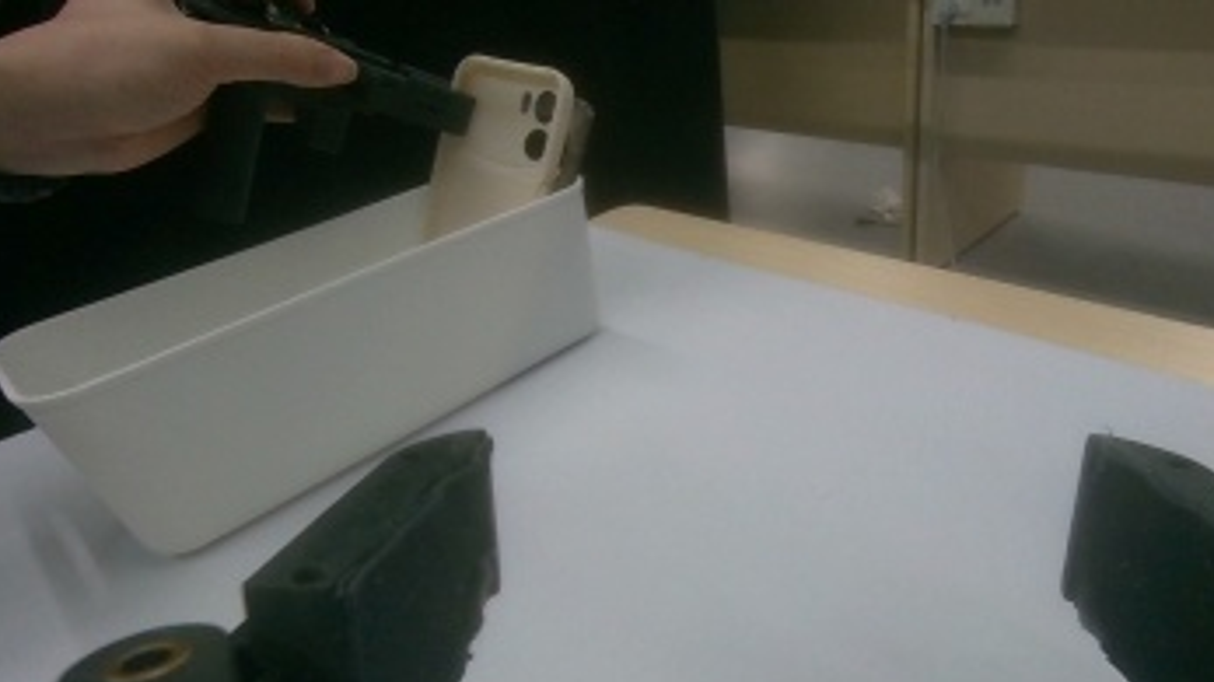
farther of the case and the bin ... The case.
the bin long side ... 252 millimetres.
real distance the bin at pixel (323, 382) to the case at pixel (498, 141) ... 176 millimetres.
